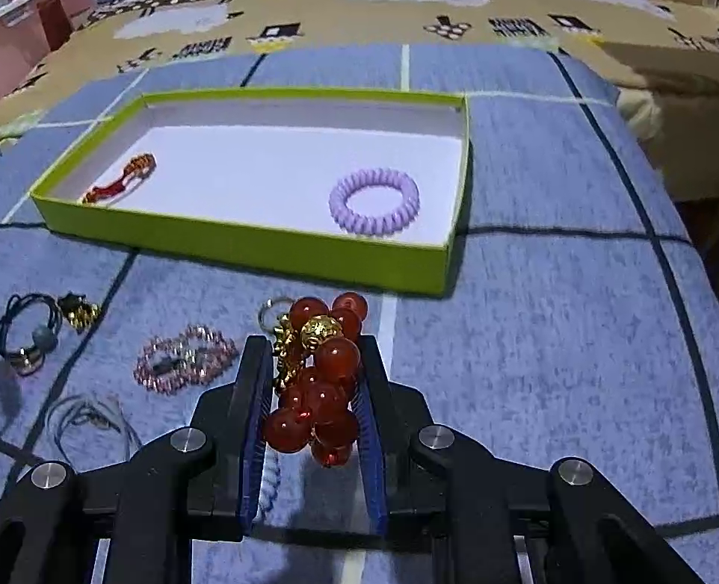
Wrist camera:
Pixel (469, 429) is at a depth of 17.6 centimetres.
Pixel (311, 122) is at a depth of 32.9 centimetres.
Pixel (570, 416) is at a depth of 17.4 centimetres.
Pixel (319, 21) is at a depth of 73.4 centimetres.
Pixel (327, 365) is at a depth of 10.7 centimetres.
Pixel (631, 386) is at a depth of 17.8 centimetres.
